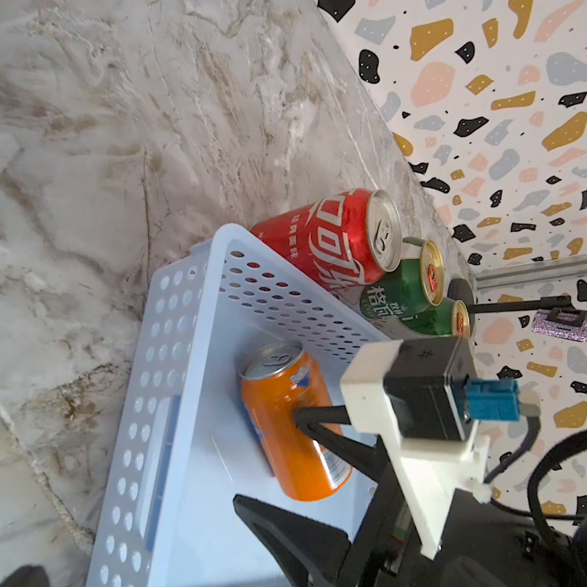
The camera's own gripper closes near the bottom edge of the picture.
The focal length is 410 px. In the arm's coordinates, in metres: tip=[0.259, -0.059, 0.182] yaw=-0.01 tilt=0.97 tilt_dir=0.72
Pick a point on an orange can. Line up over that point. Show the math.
Orange can: at (282, 381)
Going straight down, the gripper lands at: (5, 484)
Error right in the picture ≈ 0.155 m
Error up in the picture ≈ 0.052 m
Picture right, in the arm's axes = (cos(yaw), sin(yaw)) = (cos(-0.01), sin(-0.01)) = (1.000, -0.010)
Picture up, in the arm's axes = (-sin(yaw), cos(yaw)) = (0.010, 1.000)
Move = error right * picture right + error up * picture up = 0.155 * (1.000, -0.010) + 0.052 * (0.010, 1.000) = (0.156, 0.050) m
Target = tip + move = (0.259, -0.059) + (0.156, 0.050) = (0.415, -0.009) m
Distance to move = sqrt(0.156^2 + 0.050^2) = 0.164 m
Lined up already (within 0.02 m)? 0.164 >= 0.02, so no
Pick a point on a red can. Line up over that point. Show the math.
Red can: at (339, 238)
Going straight down, the gripper lands at: (5, 484)
Error right in the picture ≈ 0.165 m
Error up in the picture ≈ 0.142 m
Picture right, in the arm's axes = (cos(yaw), sin(yaw)) = (cos(-0.01), sin(-0.01)) = (1.000, -0.010)
Picture up, in the arm's axes = (-sin(yaw), cos(yaw)) = (0.010, 1.000)
Move = error right * picture right + error up * picture up = 0.165 * (1.000, -0.010) + 0.142 * (0.010, 1.000) = (0.166, 0.140) m
Target = tip + move = (0.259, -0.059) + (0.166, 0.140) = (0.425, 0.081) m
Distance to move = sqrt(0.166^2 + 0.140^2) = 0.217 m
Lined up already (within 0.02 m)? 0.217 >= 0.02, so no
